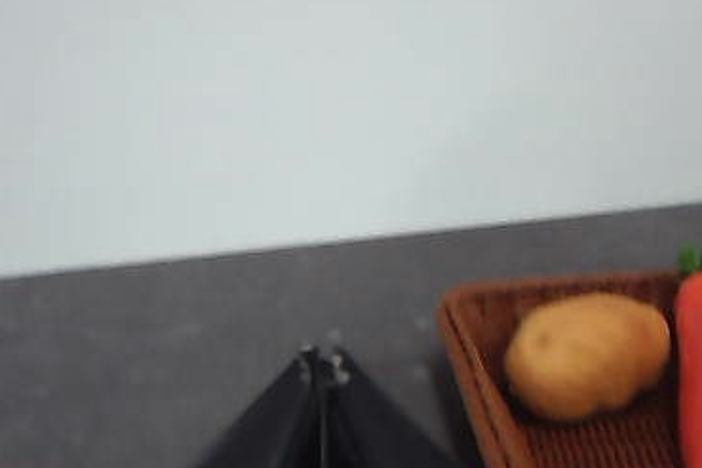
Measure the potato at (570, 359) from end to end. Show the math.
Real span ~ 8.9 cm
Endpoints: (509, 377), (668, 332)
Apparent span = sqrt((668 - 509)**2 + (377 - 332)**2) = 165 px
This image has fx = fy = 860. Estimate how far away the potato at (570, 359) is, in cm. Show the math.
Distance from the camera = focal length * real span / apparent span = 860 * 8.9 / 165 = 46.4 cm
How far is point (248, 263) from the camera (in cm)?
75.6
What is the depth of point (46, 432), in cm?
50.8
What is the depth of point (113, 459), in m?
0.477
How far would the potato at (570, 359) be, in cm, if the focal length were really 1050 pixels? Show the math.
Distance from the camera = focal length * real span / apparent span = 1050 * 8.9 / 165 = 56.6 cm
